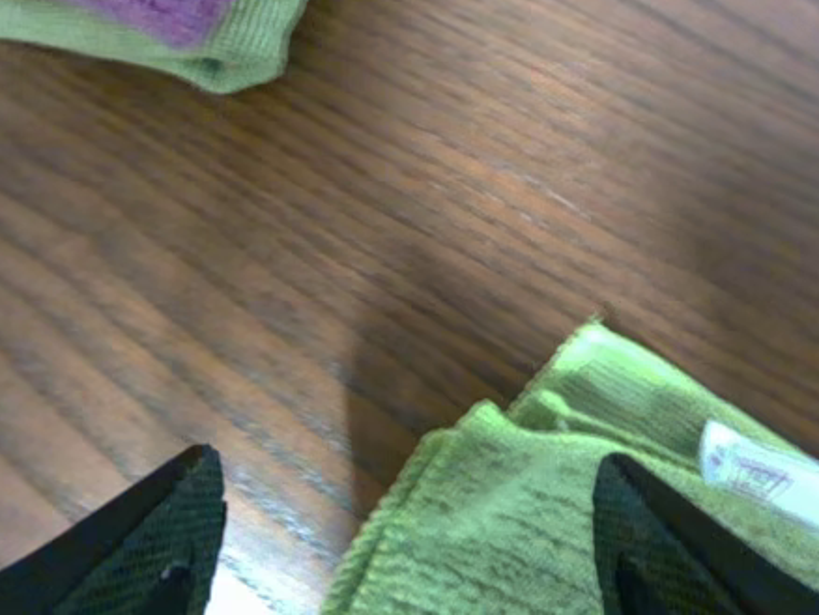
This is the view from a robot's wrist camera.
Estimate the left/right move needed to align the gripper with the green cloth at pixel column 472, row 546. I need it in millimeters.
Answer:
13 millimetres right.
In gripper-forward terms, how far away is the green cloth at pixel column 472, row 546 from the tips? I need it in millimeters.
Answer:
16 millimetres.
In the camera on the hand, the green cloth at pixel column 472, row 546 is how much up or down from the gripper center line? I need it in millimeters.
Answer:
29 millimetres down.
